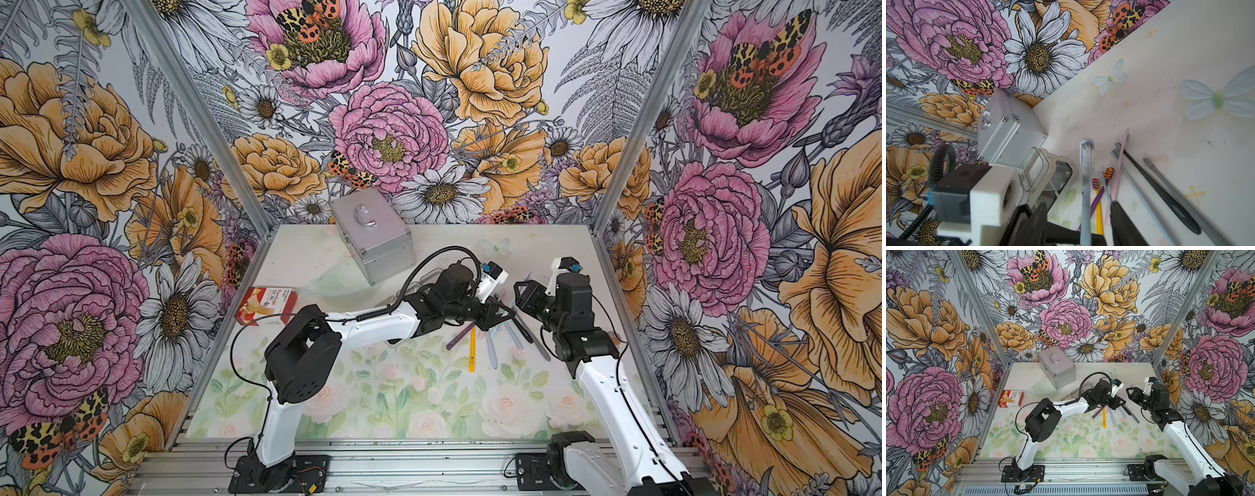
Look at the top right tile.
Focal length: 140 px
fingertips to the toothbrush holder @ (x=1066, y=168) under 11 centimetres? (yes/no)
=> no
